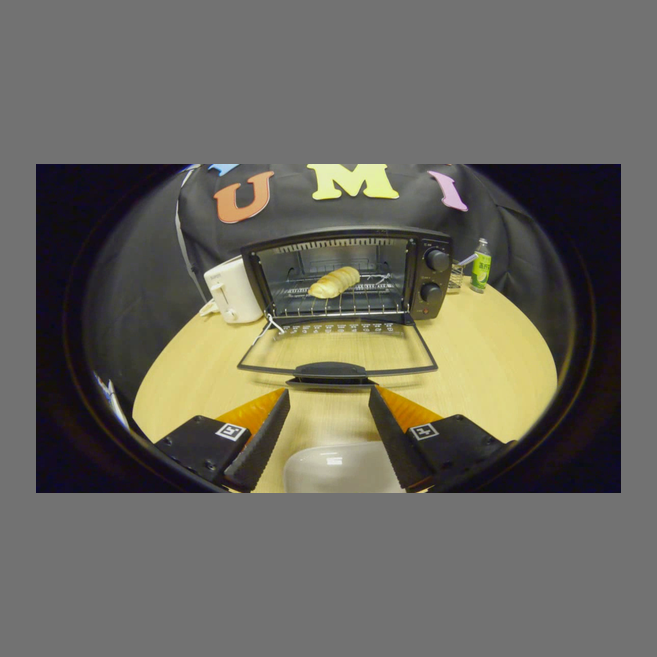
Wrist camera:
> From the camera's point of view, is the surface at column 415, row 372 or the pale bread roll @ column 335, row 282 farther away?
The pale bread roll @ column 335, row 282 is farther.
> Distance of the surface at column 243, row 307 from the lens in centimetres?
Around 31.0 cm.
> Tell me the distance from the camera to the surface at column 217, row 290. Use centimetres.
The camera is 27.6 cm from the surface at column 217, row 290.
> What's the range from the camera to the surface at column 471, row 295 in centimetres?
33.3 cm or so.
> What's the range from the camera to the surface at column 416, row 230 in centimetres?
16.0 cm.
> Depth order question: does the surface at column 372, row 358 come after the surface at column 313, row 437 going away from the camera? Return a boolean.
true
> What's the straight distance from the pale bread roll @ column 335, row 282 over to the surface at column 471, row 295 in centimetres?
Looks like 39.8 cm.
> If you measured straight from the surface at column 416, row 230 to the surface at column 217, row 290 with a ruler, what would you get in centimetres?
Around 36.3 cm, point to point.
